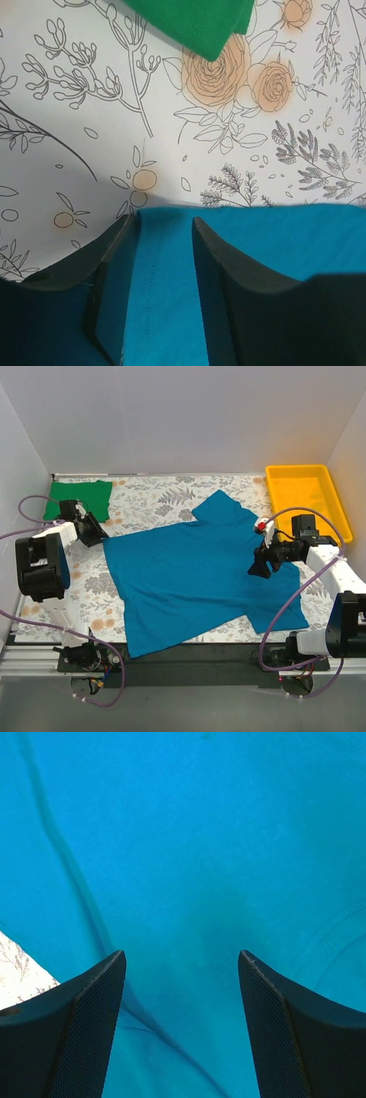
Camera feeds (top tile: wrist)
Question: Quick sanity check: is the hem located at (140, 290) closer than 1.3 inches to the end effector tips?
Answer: no

